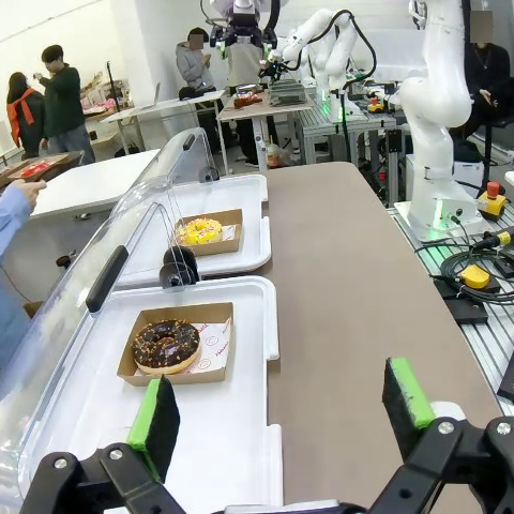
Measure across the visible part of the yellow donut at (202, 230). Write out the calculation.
Physical size ≈ 8.7 cm
Edge pixels: (178, 235), (221, 227)
Apparent size = √((221 - 178)² + (235 - 227)²) = 44 px
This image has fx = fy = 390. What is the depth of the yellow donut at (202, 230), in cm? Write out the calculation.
Depth = focal length × physical size / apparent size = 390 × 8.7 / 44 = 77.1 cm
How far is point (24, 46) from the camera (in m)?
3.436
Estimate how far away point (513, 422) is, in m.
0.082
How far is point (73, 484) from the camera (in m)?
0.083
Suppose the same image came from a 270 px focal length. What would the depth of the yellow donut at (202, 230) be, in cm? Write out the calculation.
Depth = focal length × physical size / apparent size = 270 × 8.7 / 44 = 53.4 cm
